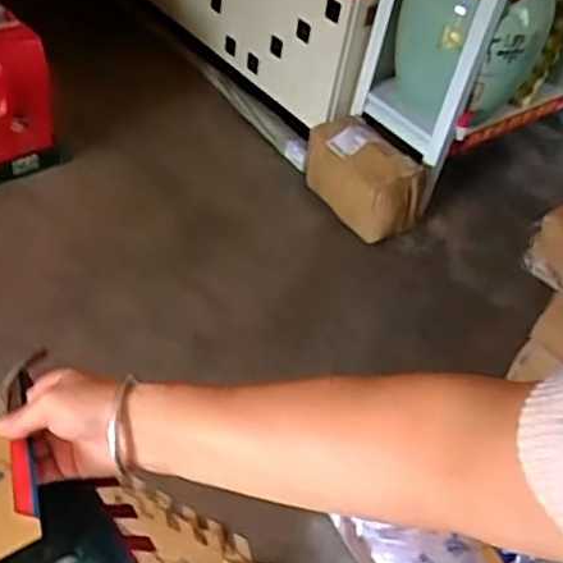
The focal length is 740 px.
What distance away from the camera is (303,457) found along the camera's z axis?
42.1 centimetres

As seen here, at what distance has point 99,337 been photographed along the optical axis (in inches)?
62.16

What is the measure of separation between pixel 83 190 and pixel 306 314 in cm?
63.4

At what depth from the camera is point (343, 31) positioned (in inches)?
72.29

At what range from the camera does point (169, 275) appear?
1.682 meters

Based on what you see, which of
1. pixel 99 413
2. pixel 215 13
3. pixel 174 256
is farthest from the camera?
pixel 215 13

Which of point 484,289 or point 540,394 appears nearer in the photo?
point 540,394

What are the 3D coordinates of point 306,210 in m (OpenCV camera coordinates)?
(0.061, -0.174, 1.822)

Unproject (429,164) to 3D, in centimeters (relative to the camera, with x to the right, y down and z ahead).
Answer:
(34.7, -27.7, 177.1)

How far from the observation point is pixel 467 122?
1728mm

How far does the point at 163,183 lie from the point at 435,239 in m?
0.682

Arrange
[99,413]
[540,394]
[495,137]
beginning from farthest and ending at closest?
1. [495,137]
2. [99,413]
3. [540,394]

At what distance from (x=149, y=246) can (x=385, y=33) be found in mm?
757

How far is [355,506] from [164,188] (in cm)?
148.6

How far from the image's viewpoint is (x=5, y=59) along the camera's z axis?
5.517ft

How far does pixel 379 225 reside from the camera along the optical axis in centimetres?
184.0

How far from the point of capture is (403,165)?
1.737 meters

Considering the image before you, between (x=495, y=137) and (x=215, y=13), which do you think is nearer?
(x=495, y=137)

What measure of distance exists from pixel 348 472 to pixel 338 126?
1438mm

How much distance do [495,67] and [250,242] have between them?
653mm

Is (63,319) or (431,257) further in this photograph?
(431,257)

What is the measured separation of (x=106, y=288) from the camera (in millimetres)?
1610

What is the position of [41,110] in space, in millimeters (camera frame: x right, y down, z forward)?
(-597, -425, 1791)
